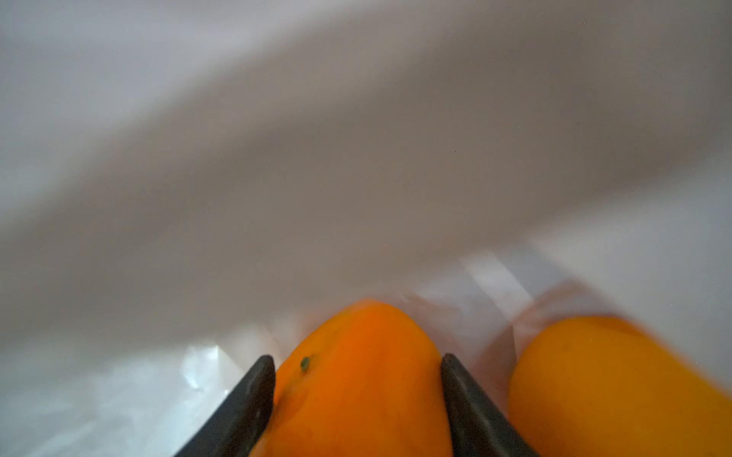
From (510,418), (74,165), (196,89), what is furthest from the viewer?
(74,165)

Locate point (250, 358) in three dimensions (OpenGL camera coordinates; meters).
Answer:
(-0.061, -0.072, -0.145)

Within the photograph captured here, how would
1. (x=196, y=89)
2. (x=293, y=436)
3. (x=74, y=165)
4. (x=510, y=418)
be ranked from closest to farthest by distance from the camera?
(x=293, y=436) < (x=510, y=418) < (x=196, y=89) < (x=74, y=165)

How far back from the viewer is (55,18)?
121 mm

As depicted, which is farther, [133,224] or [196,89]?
[133,224]

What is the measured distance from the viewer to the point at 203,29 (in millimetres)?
108

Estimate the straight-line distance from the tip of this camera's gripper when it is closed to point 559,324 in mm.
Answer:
79

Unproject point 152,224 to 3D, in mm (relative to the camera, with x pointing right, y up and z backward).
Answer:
(-110, -1, -138)

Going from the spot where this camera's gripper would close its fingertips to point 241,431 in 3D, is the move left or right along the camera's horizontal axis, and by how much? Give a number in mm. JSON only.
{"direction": "left", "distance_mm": 29}

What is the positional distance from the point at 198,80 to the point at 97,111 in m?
0.061

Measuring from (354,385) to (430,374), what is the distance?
0.102 feet

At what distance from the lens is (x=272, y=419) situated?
0.247 ft

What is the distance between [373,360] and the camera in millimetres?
86

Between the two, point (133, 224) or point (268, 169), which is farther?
point (133, 224)

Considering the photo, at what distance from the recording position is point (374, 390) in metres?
0.080

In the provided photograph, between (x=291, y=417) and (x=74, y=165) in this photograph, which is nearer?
(x=291, y=417)

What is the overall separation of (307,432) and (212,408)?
0.136 metres

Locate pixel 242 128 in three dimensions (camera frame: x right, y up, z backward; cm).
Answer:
(-5.1, 3.9, -11.5)

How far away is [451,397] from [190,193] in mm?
140

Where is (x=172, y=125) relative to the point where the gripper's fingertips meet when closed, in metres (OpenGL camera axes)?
(-0.086, 0.093, -0.027)

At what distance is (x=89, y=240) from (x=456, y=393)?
0.205 m

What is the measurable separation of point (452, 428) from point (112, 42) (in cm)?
20.3

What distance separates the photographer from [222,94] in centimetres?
11.3

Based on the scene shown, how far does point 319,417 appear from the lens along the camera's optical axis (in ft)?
0.231

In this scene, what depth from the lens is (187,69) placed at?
0.372ft

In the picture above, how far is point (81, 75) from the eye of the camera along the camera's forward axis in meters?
0.125

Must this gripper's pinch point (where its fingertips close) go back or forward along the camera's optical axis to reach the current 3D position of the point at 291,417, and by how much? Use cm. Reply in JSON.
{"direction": "back", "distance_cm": 2.2}
